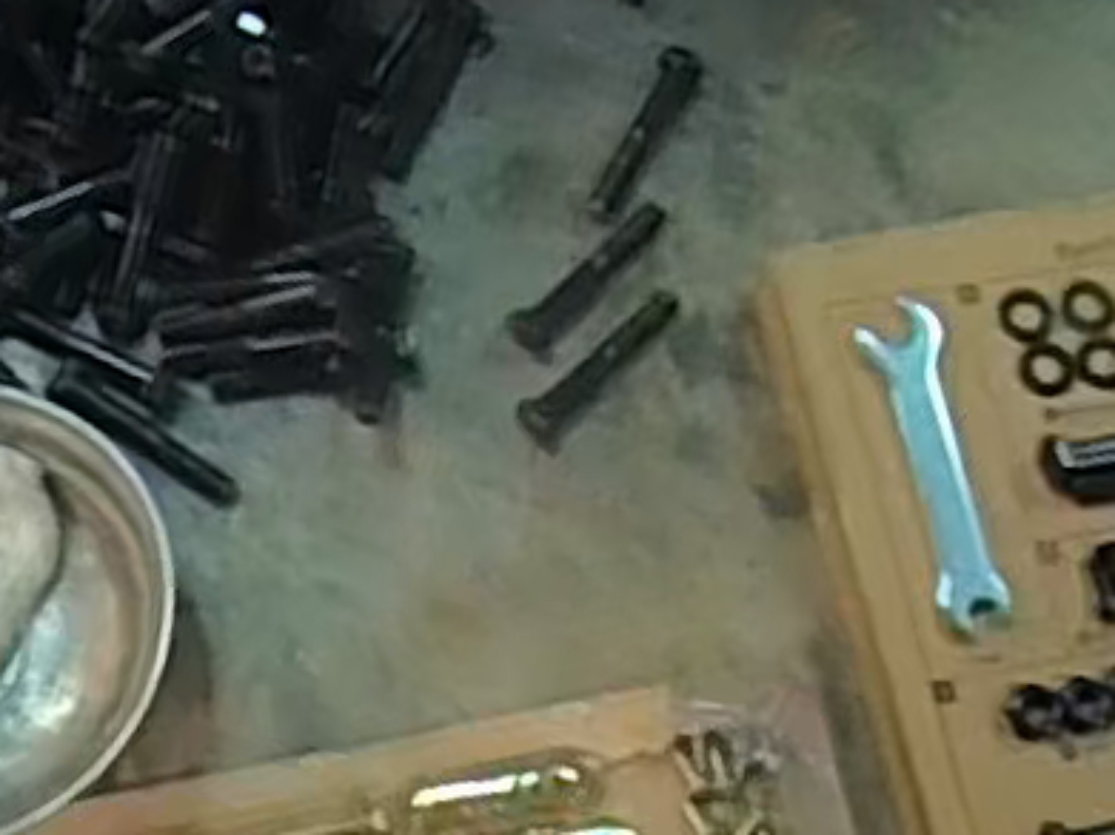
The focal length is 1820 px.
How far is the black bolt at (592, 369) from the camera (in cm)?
63.9
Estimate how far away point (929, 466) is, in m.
0.609
